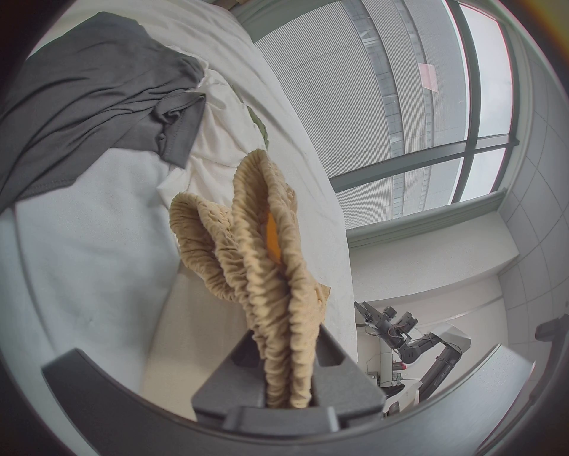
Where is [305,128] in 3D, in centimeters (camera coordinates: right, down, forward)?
(16.7, -78.2, 107.1)

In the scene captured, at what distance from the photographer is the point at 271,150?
0.365m

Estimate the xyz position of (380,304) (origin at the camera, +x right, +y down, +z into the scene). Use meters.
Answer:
(1.343, 1.062, 1.785)

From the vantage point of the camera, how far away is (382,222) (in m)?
1.680

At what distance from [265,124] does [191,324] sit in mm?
448

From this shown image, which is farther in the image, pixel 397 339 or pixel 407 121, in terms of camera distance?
pixel 407 121

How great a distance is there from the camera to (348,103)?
88.1cm

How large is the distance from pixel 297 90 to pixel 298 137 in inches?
21.22

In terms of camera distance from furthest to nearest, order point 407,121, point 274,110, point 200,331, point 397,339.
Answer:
point 407,121, point 274,110, point 397,339, point 200,331

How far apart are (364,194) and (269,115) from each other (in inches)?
54.64

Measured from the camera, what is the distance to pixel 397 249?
1.796 m

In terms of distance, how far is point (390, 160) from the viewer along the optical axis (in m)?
1.209

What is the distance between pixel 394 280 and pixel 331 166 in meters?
1.611

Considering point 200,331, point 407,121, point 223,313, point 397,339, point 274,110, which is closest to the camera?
point 200,331

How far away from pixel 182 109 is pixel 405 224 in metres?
2.179

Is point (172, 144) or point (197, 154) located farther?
point (197, 154)

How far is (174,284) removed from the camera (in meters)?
0.121

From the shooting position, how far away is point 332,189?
1366 millimetres

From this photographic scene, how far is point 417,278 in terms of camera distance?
150.5cm

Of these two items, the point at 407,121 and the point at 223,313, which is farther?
the point at 407,121

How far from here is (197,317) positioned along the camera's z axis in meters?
0.132

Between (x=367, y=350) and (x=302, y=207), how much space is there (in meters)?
2.728

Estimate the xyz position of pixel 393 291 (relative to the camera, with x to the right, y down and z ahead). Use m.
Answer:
(1.391, 0.799, 1.609)
